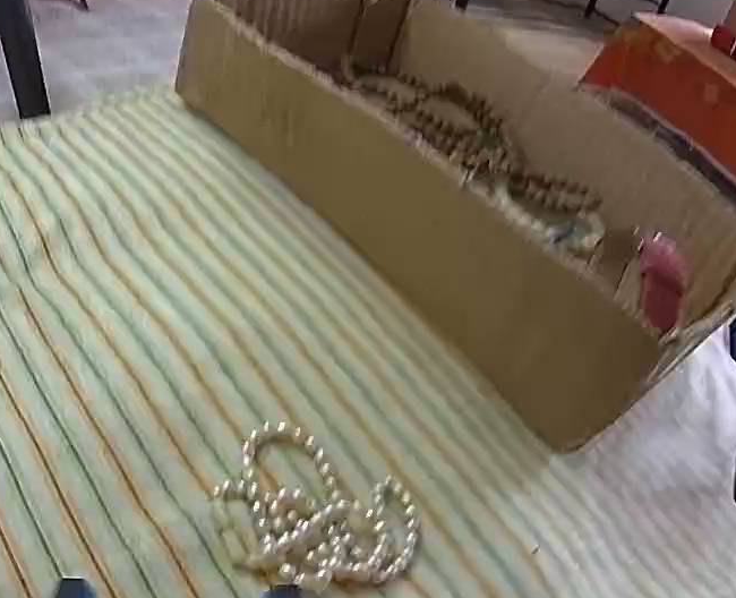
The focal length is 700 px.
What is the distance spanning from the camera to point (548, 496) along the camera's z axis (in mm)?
222

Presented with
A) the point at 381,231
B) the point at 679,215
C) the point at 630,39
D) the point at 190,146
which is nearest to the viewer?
the point at 381,231

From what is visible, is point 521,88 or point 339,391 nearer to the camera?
point 339,391

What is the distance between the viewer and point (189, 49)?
314mm

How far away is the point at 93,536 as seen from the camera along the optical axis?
156 millimetres

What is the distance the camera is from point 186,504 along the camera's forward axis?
173mm

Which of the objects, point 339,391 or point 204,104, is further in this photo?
point 204,104

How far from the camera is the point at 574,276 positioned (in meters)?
0.208

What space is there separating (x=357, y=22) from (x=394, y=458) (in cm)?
28.3

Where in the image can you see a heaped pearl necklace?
(319, 519)

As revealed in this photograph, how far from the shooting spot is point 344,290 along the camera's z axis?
26.0 centimetres

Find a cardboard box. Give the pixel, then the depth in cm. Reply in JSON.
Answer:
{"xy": [408, 222], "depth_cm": 25.1}

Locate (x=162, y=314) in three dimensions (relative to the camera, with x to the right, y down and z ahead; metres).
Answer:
(-0.067, 0.004, 0.221)

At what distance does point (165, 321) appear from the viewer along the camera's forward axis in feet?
0.721

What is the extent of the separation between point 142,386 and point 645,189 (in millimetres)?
280

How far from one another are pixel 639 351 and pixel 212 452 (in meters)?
0.132

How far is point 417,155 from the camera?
0.763 feet

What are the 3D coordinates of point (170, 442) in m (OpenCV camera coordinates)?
(-0.055, 0.040, 0.186)

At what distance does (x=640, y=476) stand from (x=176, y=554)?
176 mm
